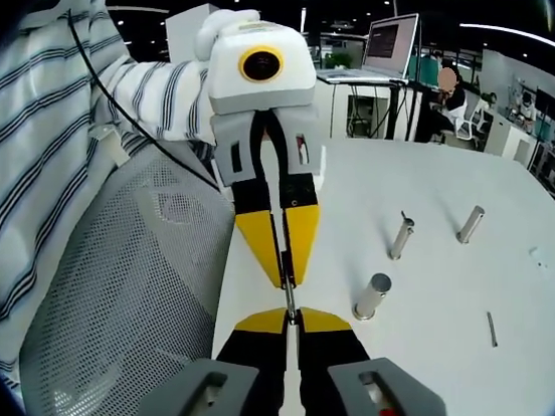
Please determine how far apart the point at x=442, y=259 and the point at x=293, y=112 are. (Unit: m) 0.276 m
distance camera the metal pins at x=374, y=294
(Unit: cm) 15.7 cm
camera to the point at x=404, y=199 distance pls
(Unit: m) 0.332 m
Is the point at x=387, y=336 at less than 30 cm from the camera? yes
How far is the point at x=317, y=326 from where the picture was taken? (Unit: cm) 8.5 cm
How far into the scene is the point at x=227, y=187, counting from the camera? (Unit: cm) 13.4 cm
